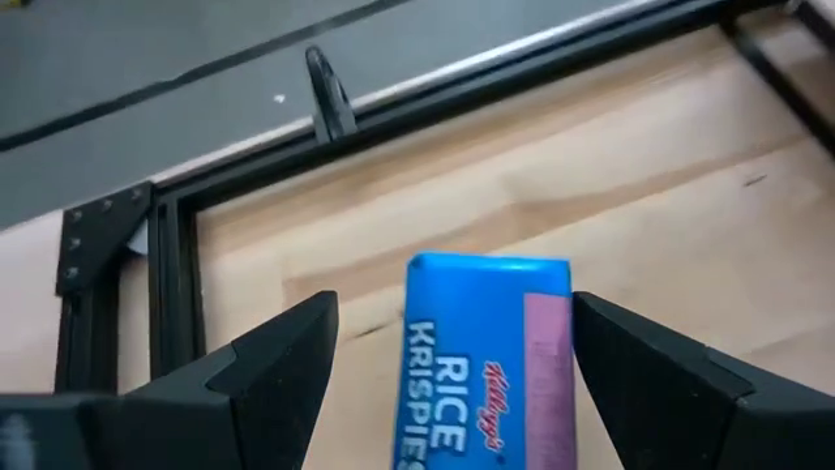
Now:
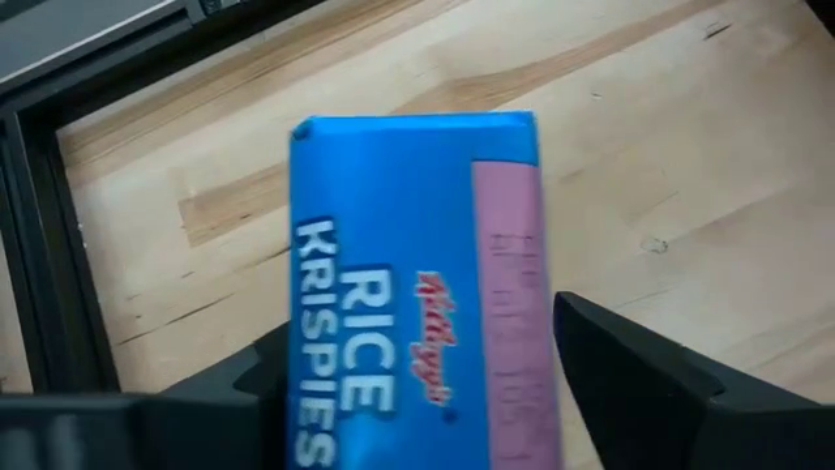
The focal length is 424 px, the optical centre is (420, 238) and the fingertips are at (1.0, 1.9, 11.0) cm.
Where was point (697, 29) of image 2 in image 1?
[737, 177]
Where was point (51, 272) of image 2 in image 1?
[179, 329]
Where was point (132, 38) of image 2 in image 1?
[271, 150]
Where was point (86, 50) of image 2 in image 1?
[235, 157]
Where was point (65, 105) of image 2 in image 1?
[211, 194]
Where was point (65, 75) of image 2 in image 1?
[217, 174]
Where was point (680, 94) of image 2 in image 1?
[720, 232]
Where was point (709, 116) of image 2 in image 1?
[739, 257]
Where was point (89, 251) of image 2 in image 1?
[206, 313]
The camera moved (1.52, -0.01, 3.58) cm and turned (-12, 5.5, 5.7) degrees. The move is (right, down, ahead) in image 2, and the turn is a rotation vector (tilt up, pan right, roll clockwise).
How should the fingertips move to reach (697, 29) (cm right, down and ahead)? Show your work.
Match in image 1: (737, 177)
Lens distortion: small
Corrected for the turn = (737, 177) rotated by (12, -5.5, -5.7) degrees = (682, 60)
Parallax in y = 60 - 29 = 31 px
Pixels from centre = 60 - 238 = -178 px
Depth = (focal length * move down - pixels from centre * move ahead) / parallax = (424 * (-0.01) - (-178) * 3.58) / 31 = (-4.24 - (-637.24)) / 31 = 633 / 31 = 20.4 cm
Right of the camera ≈ 13.5 cm
Down from the camera ≈ -10.2 cm
From the fingertips = (right, down, depth) - fingertips = (13.5, -10.2, 20.4) - (1.0, 1.9, 11.0) = (12.5, -12.1, 9.4) cm
Between the fingers? no
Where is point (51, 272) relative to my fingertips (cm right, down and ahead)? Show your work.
Match in image 1: (179, 329)
Lens distortion: small
Corrected for the turn = (179, 329) rotated by (12, -5.5, -5.7) degrees = (136, 268)
Parallax in x = 136 - 51 = 85 px
Pixels from centre = 136 - 420 = -284 px
Depth = (focal length * move right - pixels from centre * move ahead) / parallax = (424 * 1.52 - (-284) * 3.58) / 85 = (644.48 - (-1016.72)) / 85 = 1661.2 / 85 = 19.5 cm
Right of the camera ≈ -17.2 cm
Down from the camera ≈ 1.6 cm
From the fingertips = (right, down, depth) - fingertips = (-17.2, 1.6, 19.5) - (1.0, 1.9, 11.0) = (-18.2, -0.3, 8.5) cm
Between the fingers? no
